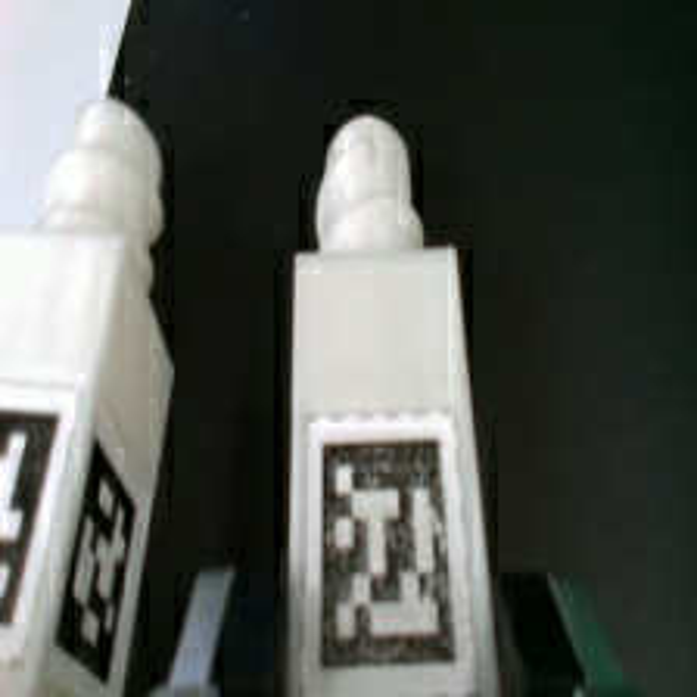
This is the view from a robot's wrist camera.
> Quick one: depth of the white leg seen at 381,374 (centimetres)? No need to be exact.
8 centimetres
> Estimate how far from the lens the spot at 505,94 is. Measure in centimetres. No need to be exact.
14 centimetres
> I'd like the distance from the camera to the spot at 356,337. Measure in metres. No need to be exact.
0.08 metres
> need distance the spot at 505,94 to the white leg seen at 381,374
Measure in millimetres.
86 millimetres
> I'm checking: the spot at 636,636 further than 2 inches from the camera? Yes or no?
yes
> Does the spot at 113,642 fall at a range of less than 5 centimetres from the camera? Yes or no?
no
